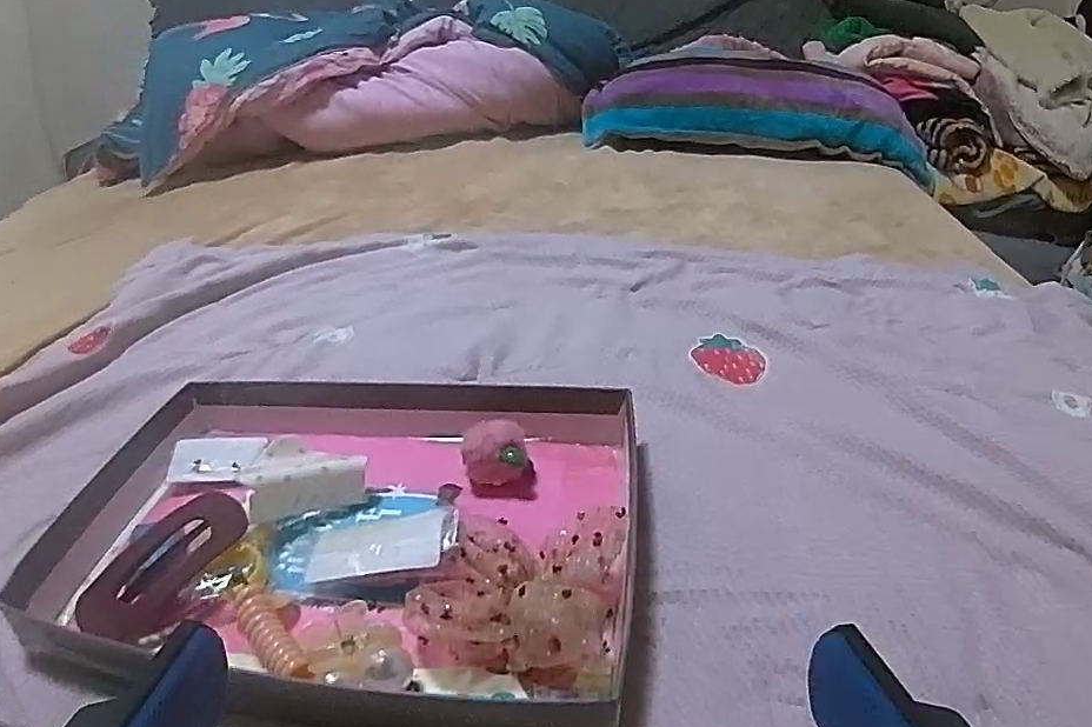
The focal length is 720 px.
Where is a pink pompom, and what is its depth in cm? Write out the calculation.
Pixel: (498, 458)
Edges: (488, 420), (504, 490)
Size in pixels = sqrt((504 - 488)^2 + (490 - 420)^2) = 72 px
Actual size ≈ 4.1 cm
Distance = focal length * actual size / size in pixels = 720 * 4.1 / 72 = 41.0 cm
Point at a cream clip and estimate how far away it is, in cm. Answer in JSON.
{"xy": [304, 478], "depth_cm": 37.6}
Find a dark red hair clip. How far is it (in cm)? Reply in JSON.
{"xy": [157, 574], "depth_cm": 31.9}
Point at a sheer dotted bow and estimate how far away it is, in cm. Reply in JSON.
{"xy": [525, 589], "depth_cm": 29.8}
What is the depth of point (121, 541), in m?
0.385
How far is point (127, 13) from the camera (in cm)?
205.4
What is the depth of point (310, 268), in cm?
71.0
